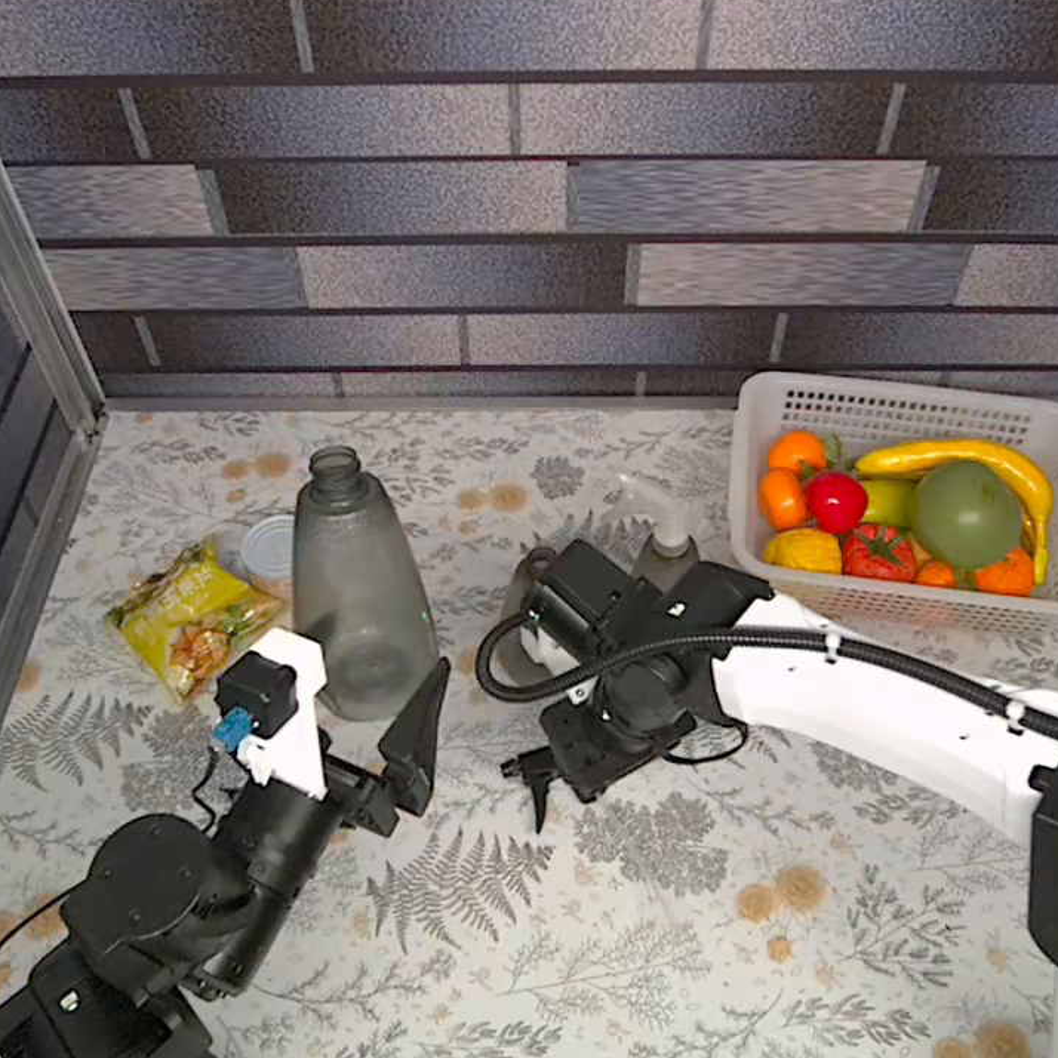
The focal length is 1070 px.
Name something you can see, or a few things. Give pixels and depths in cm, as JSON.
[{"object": "yellow snack packet", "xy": [185, 618], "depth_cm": 100.5}]
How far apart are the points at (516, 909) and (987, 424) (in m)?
0.676
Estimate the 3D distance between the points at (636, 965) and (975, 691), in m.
0.450
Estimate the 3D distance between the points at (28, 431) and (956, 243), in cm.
101.0
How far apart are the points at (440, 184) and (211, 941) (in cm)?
76.4
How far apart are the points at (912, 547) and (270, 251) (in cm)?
71.5
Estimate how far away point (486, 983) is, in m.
0.842
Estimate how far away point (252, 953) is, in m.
0.554
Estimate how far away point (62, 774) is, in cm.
94.9
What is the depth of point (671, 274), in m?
1.150
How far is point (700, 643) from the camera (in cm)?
59.7
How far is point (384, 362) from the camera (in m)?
1.237
